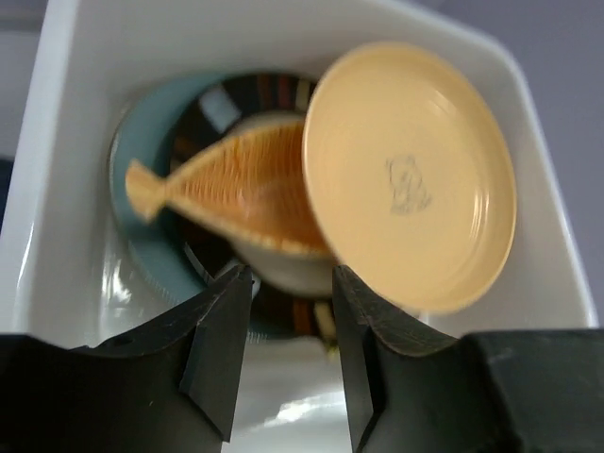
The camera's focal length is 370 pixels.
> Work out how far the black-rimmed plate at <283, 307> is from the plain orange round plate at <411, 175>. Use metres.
Looks like 0.137 m.
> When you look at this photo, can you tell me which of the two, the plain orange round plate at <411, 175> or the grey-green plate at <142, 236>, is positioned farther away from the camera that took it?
The plain orange round plate is the more distant one.
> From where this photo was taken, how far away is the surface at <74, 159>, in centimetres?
Close to 18.3 cm.
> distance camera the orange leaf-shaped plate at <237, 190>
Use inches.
Its depth is about 9.2 in.
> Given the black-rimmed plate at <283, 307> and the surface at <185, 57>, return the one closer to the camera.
Should be the black-rimmed plate at <283, 307>.
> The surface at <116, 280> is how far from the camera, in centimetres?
Estimated at 23.0 cm.
